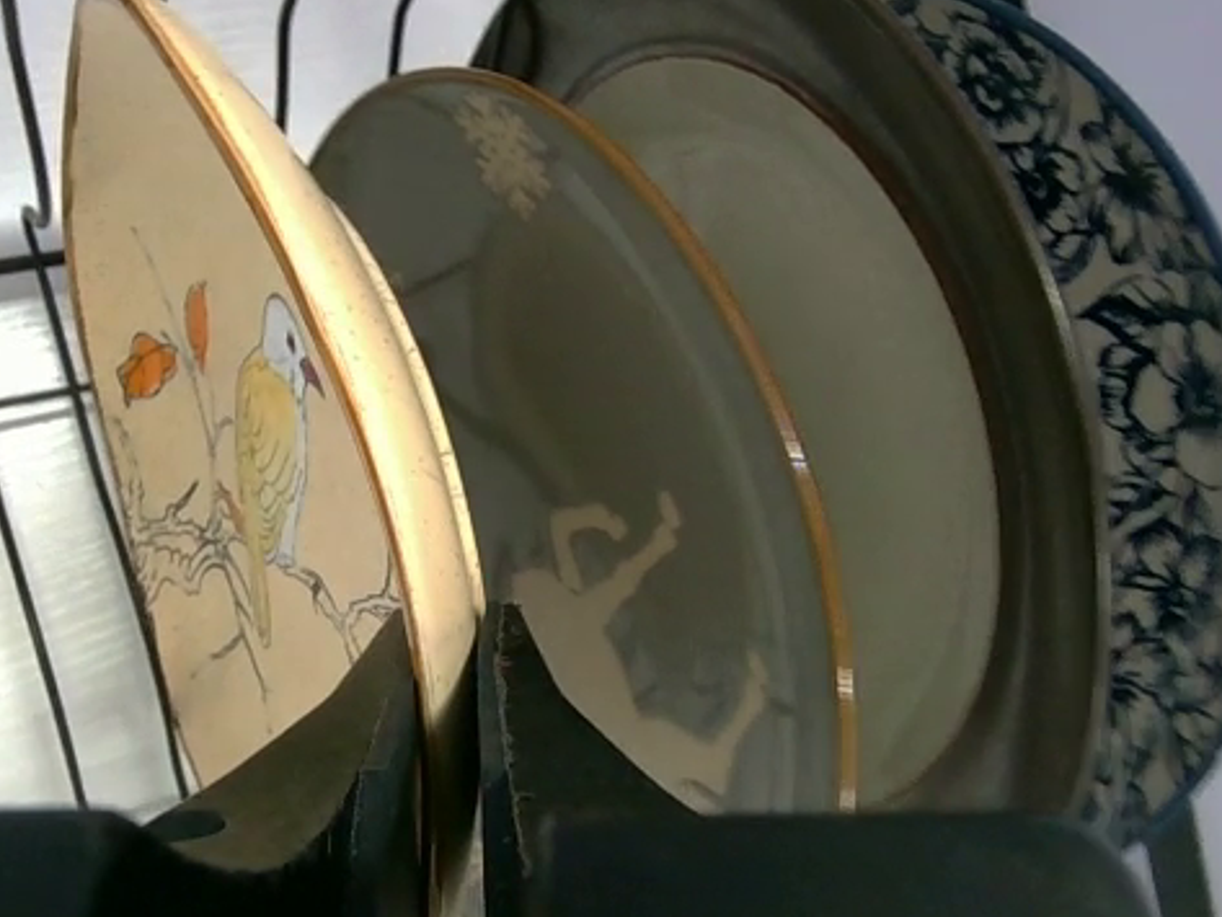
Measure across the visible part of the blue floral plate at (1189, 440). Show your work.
Actual size ≈ 13.0 cm
Edge pixels: (1028, 18), (1219, 751)
Size in pixels = sqrt((1219 - 1028)^2 + (751 - 18)^2) = 757 px
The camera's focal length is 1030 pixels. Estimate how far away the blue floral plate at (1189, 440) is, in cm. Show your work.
Depth = focal length * actual size / size in pixels = 1030 * 13.0 / 757 = 17.7 cm
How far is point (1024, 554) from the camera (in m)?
0.151
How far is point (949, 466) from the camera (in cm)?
16.5
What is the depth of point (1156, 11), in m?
0.311
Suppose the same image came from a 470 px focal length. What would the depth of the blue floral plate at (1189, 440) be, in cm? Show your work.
Depth = focal length * actual size / size in pixels = 470 * 13.0 / 757 = 8.1 cm
